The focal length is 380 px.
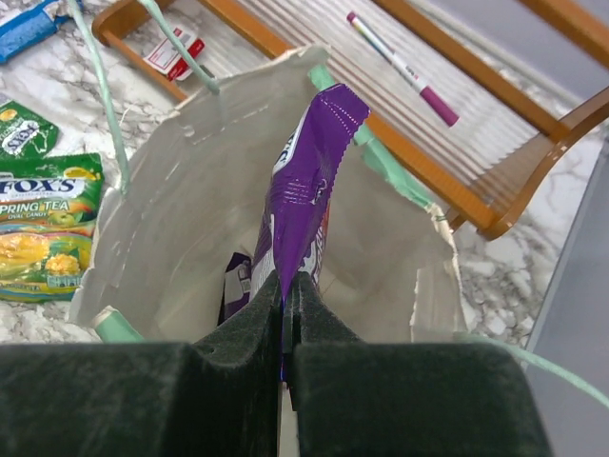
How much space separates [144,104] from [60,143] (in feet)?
0.35

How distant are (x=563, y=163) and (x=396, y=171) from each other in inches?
18.59

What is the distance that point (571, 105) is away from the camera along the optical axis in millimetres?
572

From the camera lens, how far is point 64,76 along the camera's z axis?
458 mm

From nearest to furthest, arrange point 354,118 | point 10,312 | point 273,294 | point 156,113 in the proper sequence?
point 273,294 → point 354,118 → point 10,312 → point 156,113

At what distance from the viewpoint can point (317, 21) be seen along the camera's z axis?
350mm

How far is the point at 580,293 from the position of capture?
48.4cm

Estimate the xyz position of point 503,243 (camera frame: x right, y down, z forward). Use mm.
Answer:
(260, 17, 489)

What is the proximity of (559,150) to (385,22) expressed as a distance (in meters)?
0.20

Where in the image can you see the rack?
[457,181]

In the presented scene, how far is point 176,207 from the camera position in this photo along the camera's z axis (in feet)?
0.86

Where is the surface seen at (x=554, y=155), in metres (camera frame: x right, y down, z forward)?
(0.211, -0.063, 0.315)

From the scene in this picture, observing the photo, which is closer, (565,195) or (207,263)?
(207,263)

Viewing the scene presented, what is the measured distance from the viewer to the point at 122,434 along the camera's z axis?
2.9cm

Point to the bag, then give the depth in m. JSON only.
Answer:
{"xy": [181, 200], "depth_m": 0.261}

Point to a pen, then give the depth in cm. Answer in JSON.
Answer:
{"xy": [400, 67], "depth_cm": 33.2}

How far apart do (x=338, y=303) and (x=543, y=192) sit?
1.136ft

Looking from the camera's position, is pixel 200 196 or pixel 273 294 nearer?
pixel 273 294

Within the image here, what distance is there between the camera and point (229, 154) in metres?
0.27

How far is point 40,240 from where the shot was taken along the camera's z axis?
1.202 ft
